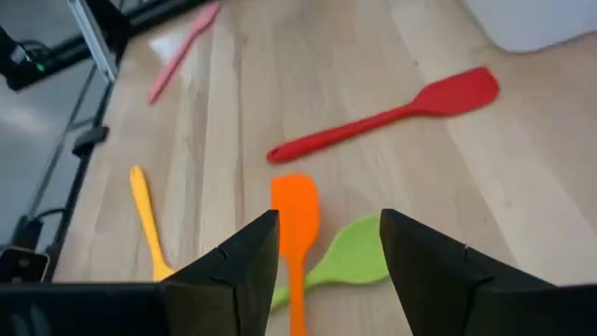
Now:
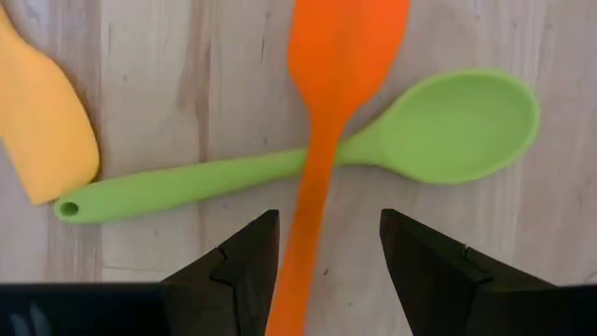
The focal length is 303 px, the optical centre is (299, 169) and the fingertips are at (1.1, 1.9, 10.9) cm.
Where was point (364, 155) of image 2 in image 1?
[321, 278]
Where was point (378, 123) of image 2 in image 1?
[324, 259]
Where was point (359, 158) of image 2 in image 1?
[319, 280]
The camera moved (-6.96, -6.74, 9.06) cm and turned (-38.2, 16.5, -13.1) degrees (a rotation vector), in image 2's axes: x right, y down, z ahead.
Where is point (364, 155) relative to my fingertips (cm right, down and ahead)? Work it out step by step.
Same point in image 1: (321, 278)
Lens distortion: small
Without the rotation = (321, 278) rotated by (38.2, -16.5, 13.1) degrees = (228, 60)
Disparity in x = 228 - 364 = -136 px
Pixels from centre = 228 - 299 = -71 px
Depth = (focal length · move right - pixels from centre · move ahead) / disparity = (303 · (-6.96) - (-71) · 9.06) / (-136) = (-2108.88 - (-643.26)) / (-136) = -1465.62 / (-136) = 10.8 cm
Right of the camera = (x - centre x) · depth / focal length = (364 - 299) · 10.8 / 303 = 2.3 cm
Down from the camera = (y - centre y) · depth / focal length = (155 - 169) · 10.8 / 303 = -0.5 cm
From the fingertips = (right, down, depth) - fingertips = (2.3, -0.5, 10.8) - (1.1, 1.9, 10.9) = (1.2, -2.4, -0.1) cm
Between the fingers? no
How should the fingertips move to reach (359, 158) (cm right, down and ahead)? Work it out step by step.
Same point in image 1: (319, 280)
Lens distortion: small
Without the rotation = (319, 280) rotated by (38.2, -16.5, 13.1) degrees = (226, 61)
Disparity in x = 226 - 359 = -133 px
Pixels from centre = 226 - 299 = -73 px
Depth = (focal length · move right - pixels from centre · move ahead) / disparity = (303 · (-6.96) - (-73) · 9.06) / (-133) = (-2108.88 - (-661.38)) / (-133) = -1447.5 / (-133) = 10.9 cm
Right of the camera = (x - centre x) · depth / focal length = (359 - 299) · 10.9 / 303 = 2.2 cm
Down from the camera = (y - centre y) · depth / focal length = (158 - 169) · 10.9 / 303 = -0.4 cm
From the fingertips = (right, down, depth) - fingertips = (2.2, -0.4, 10.9) - (1.1, 1.9, 10.9) = (1.1, -2.3, 0.0) cm
Between the fingers? no
